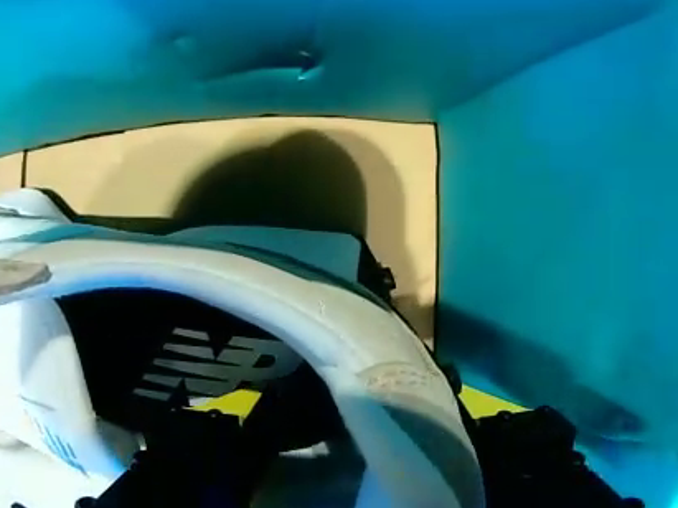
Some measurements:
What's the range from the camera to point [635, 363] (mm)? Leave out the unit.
56

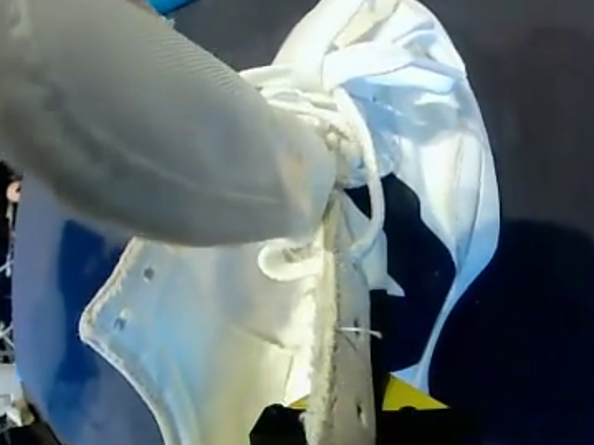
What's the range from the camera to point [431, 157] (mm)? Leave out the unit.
135

